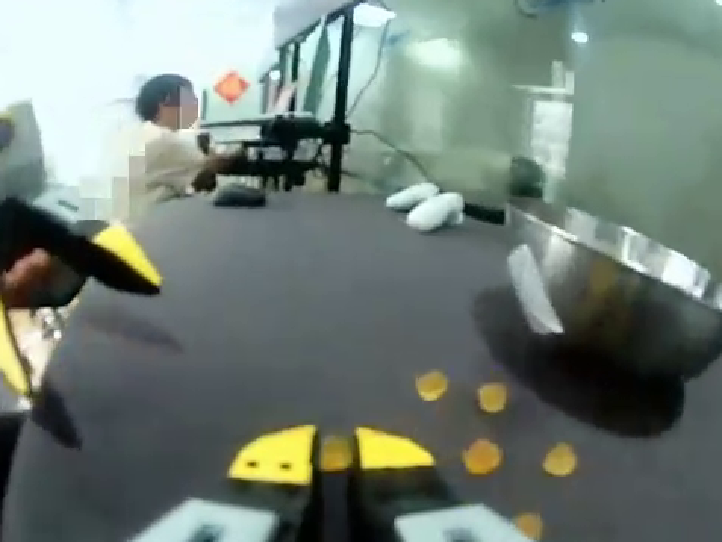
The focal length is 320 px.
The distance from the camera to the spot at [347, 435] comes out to 12.2 cm.
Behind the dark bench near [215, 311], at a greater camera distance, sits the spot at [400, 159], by 84.6 cm.
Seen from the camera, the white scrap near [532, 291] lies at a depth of 15.7 cm.
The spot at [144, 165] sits 101.7 cm from the camera.
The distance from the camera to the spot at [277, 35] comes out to 84.7 cm.
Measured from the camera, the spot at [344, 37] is 69.4 cm away.
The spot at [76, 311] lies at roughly 16.3 cm from the camera.
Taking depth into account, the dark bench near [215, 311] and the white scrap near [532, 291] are 19.6 cm apart.
